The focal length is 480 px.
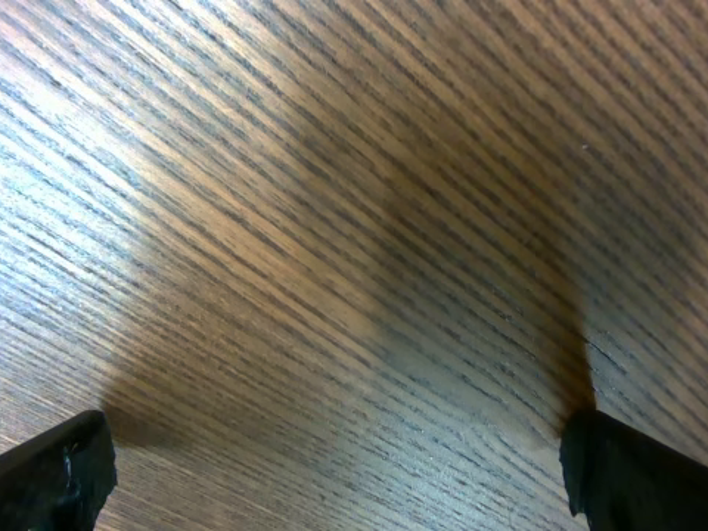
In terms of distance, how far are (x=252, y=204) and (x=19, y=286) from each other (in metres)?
0.047

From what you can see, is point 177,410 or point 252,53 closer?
point 252,53

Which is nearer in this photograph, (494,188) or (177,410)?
(494,188)

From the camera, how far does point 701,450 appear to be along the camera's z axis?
0.332ft

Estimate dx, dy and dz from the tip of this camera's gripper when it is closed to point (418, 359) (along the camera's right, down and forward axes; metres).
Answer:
(0.014, -0.016, -0.003)

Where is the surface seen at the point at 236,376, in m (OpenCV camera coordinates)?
(-0.023, 0.022, 0.094)

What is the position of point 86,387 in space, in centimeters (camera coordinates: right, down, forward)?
(-5.4, 2.5, 9.6)

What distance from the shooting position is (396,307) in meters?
0.087

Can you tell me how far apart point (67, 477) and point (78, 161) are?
5.3 cm

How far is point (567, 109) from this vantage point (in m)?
0.073

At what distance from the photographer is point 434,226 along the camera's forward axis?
81 millimetres

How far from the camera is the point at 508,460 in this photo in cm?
10.3

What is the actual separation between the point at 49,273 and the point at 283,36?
0.059m

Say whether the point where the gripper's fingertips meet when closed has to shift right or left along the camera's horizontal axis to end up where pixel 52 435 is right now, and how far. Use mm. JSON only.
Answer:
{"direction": "left", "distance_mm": 49}

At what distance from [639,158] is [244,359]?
0.077 metres

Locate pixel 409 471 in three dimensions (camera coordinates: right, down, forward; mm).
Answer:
(12, 45, 104)

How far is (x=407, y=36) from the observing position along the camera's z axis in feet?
0.226

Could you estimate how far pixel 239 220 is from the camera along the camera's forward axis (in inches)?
3.17

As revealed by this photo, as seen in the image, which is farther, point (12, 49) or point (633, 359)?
point (633, 359)

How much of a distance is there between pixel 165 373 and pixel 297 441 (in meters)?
0.031

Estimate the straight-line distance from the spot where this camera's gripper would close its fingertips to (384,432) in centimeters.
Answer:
1.0

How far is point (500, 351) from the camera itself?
0.091 metres

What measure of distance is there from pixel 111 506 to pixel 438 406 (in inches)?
3.16

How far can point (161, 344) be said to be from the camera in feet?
0.299
